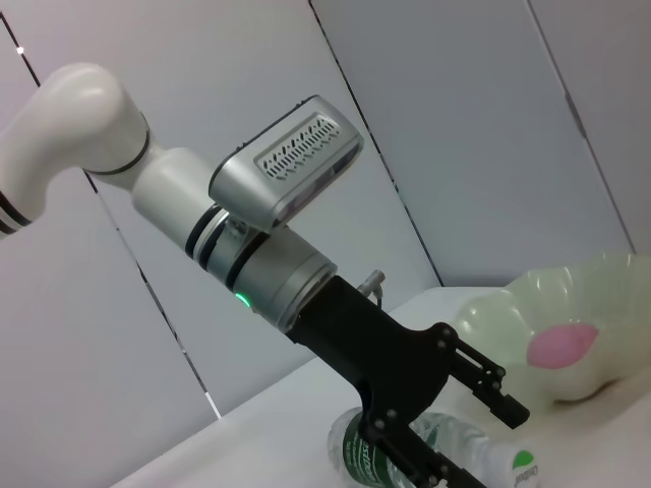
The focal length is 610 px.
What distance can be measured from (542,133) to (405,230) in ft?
1.192

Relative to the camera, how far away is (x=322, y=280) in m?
0.384

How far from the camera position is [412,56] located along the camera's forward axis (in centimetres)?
79.0

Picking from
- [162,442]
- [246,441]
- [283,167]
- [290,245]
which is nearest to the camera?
[283,167]

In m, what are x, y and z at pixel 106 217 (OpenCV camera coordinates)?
(-0.306, -0.038, 0.839)

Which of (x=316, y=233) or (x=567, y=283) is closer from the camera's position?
(x=567, y=283)

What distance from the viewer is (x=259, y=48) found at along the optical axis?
921mm

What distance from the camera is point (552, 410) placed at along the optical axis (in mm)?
500

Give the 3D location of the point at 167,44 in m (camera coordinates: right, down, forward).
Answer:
(-0.233, -0.284, 0.877)

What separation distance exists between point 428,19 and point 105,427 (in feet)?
2.184

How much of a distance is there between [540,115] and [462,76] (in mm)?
119

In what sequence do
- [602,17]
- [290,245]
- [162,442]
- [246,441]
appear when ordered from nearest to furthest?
1. [290,245]
2. [602,17]
3. [246,441]
4. [162,442]

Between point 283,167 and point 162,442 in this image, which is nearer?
point 283,167

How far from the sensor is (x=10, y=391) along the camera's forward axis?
2.595ft

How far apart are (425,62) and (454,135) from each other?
0.099 m

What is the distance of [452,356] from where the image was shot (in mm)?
371

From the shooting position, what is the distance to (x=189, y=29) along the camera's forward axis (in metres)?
0.888

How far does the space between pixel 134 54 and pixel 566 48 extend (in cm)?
57.2

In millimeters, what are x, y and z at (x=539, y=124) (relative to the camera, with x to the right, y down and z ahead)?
(219, -128, 656)

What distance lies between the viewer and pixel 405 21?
2.530ft

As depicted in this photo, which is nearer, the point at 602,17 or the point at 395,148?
the point at 602,17

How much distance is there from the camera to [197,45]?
0.891m

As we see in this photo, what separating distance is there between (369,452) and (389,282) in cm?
53.5
